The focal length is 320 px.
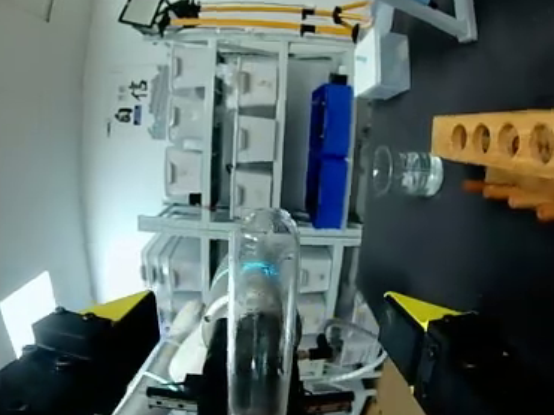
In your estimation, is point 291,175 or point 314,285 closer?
point 314,285

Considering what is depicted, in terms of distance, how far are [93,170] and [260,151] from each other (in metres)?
1.598

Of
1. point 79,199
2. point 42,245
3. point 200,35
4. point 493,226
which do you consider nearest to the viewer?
point 493,226

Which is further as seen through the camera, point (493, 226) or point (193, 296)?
point (193, 296)

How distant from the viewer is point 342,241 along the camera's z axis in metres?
1.946

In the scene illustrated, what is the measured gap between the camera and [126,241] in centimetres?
249.3

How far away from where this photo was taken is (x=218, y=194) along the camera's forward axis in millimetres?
2257

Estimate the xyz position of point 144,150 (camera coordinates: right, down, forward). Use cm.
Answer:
(-105.8, -44.8, 232.1)

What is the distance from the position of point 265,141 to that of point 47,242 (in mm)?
1838

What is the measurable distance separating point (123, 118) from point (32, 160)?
0.835 metres

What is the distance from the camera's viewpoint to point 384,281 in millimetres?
577

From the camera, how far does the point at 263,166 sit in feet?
6.183

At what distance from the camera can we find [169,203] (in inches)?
92.83

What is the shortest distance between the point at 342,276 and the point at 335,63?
1543 millimetres

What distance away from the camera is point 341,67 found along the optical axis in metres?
1.781

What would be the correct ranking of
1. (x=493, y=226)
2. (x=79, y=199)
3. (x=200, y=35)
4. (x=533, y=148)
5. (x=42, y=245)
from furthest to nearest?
1. (x=79, y=199)
2. (x=42, y=245)
3. (x=200, y=35)
4. (x=493, y=226)
5. (x=533, y=148)

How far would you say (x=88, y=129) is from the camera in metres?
2.268

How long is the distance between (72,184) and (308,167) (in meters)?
1.967

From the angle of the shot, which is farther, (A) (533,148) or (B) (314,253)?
(B) (314,253)

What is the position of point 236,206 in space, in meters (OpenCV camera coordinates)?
(-0.232, -0.004, 1.809)

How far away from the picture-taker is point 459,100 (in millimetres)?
325

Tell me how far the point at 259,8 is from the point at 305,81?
0.688m

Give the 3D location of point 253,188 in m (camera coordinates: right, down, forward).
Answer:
(-0.138, -0.108, 1.811)
